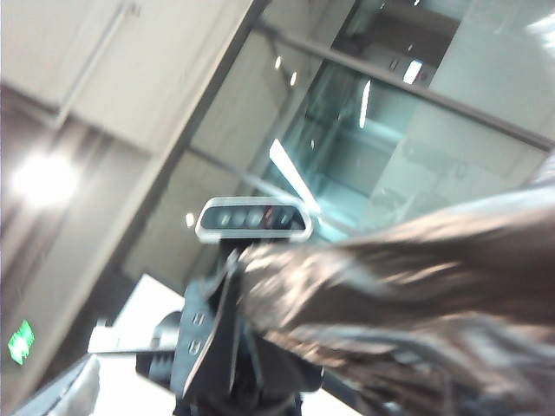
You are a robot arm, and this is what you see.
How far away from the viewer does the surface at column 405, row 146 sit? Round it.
275 centimetres
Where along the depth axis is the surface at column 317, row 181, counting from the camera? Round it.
325 centimetres
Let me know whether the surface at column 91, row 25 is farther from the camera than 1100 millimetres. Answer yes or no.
Yes
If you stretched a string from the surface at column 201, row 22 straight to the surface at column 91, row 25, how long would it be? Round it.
76 centimetres
